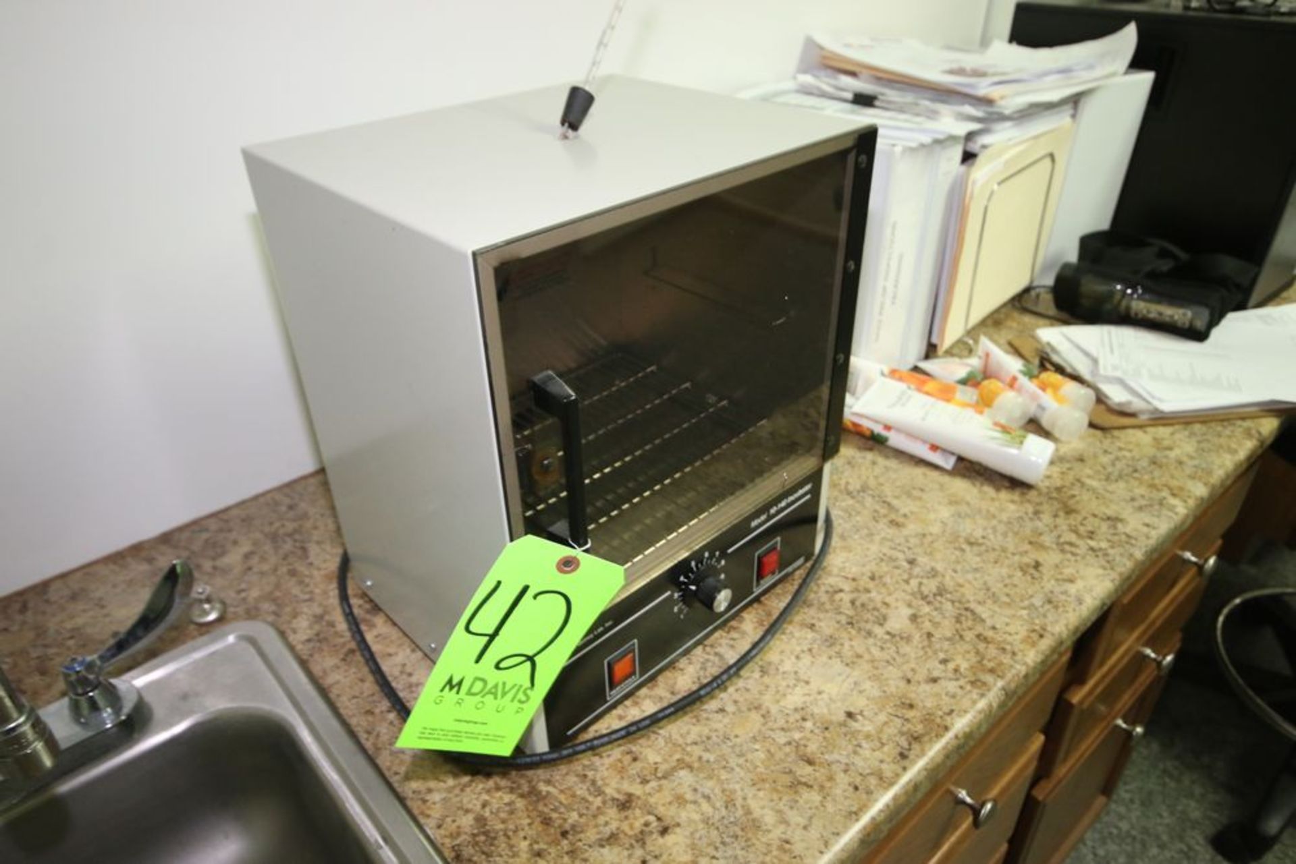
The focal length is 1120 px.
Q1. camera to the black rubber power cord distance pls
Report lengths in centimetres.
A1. 84.0

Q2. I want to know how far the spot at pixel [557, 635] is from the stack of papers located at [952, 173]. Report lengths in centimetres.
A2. 70.3

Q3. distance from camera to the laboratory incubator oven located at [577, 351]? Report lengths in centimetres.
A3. 81.8

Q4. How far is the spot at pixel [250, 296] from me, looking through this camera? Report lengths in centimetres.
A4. 102.0

